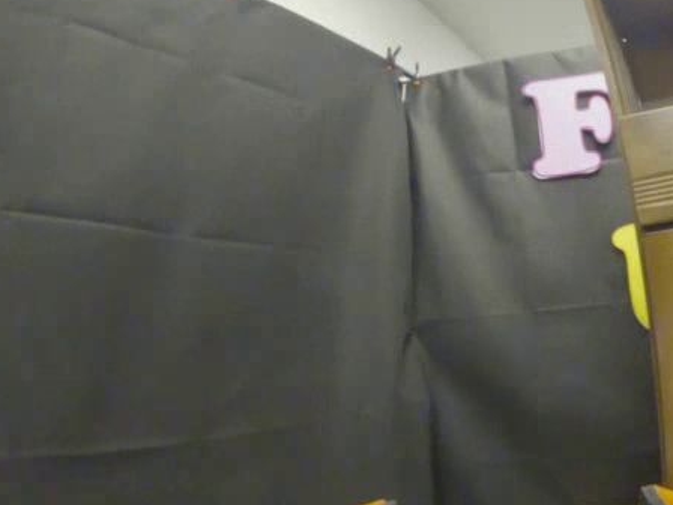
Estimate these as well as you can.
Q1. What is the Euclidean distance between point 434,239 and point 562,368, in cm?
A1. 46.5

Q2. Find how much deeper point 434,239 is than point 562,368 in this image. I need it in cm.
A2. 23.0

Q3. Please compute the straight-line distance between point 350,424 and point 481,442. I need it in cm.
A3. 31.8

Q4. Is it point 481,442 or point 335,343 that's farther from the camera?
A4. point 335,343

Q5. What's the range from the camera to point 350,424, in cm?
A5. 110.5

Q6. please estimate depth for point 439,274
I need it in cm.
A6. 113.6

